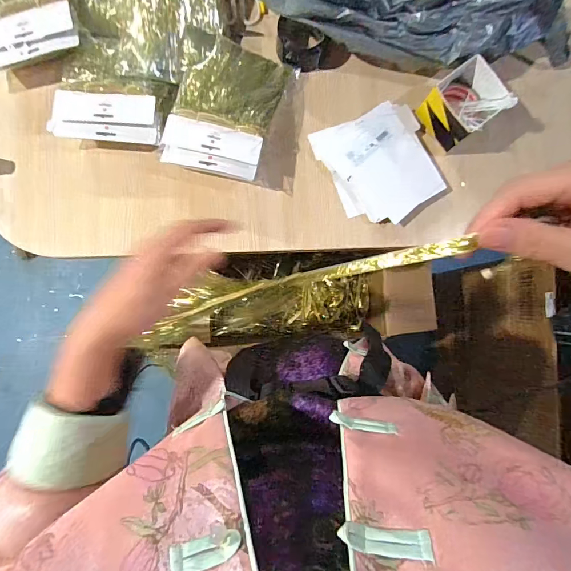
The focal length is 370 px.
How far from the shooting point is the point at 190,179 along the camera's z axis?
0.70 meters

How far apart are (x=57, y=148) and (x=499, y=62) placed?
0.90 metres

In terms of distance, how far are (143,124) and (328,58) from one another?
38.3cm

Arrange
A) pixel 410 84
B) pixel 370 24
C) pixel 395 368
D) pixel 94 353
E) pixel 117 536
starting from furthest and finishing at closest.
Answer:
pixel 410 84 → pixel 370 24 → pixel 395 368 → pixel 94 353 → pixel 117 536

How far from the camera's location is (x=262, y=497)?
0.23 m

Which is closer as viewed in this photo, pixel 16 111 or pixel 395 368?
pixel 395 368

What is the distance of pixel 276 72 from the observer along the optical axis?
0.70 m

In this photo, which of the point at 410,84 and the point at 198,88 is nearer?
the point at 198,88

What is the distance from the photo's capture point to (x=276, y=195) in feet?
2.32

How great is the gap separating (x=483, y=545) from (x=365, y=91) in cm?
74.5

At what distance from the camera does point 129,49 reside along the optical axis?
65.1 centimetres

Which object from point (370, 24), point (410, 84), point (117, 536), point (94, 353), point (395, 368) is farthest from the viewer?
point (410, 84)

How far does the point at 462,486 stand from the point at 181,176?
0.65m

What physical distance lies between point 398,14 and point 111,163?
0.56 m

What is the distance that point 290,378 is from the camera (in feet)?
1.32

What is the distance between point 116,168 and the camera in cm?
68.2

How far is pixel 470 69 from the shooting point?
2.302ft

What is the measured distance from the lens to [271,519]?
0.22m

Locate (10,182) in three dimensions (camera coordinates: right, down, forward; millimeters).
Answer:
(-490, -184, 663)

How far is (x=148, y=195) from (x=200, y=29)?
0.31 metres

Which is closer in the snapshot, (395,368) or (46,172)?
(395,368)

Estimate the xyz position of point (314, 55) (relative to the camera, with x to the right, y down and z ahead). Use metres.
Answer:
(0.057, -0.453, 0.732)

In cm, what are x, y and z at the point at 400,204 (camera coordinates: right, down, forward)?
(21.8, -15.3, 70.6)
